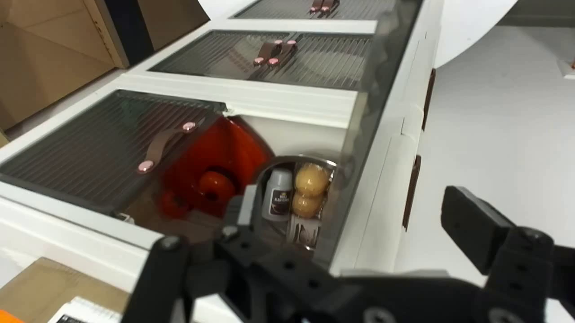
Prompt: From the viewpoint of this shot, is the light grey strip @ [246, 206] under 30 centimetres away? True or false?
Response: true

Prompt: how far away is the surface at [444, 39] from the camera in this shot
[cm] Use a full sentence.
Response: The distance from the camera to the surface at [444, 39] is 82.4 centimetres.

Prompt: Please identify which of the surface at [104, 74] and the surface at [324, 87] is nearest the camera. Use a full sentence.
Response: Comparing the surface at [104, 74] with the surface at [324, 87], the nearer to the camera is the surface at [324, 87].

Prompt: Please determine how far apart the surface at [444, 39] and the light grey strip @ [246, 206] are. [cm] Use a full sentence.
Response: The direct distance between the surface at [444, 39] and the light grey strip @ [246, 206] works out to 86.3 centimetres.

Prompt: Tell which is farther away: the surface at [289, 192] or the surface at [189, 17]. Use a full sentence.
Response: Given the surface at [289, 192] and the surface at [189, 17], the farther one from the lens is the surface at [189, 17].

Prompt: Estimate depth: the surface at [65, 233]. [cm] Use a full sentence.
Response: The range from the camera to the surface at [65, 233] is 27.7 centimetres.

